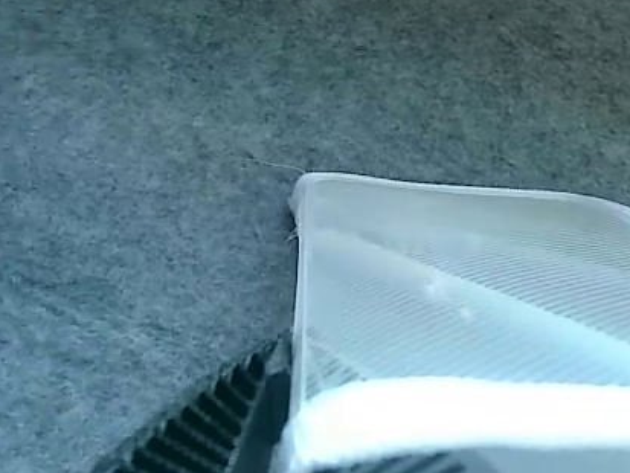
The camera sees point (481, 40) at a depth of 38.9 centimeters.
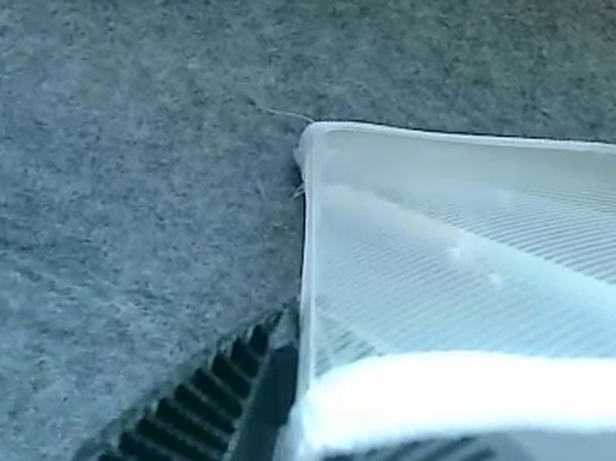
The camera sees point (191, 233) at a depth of 28.5 centimeters.
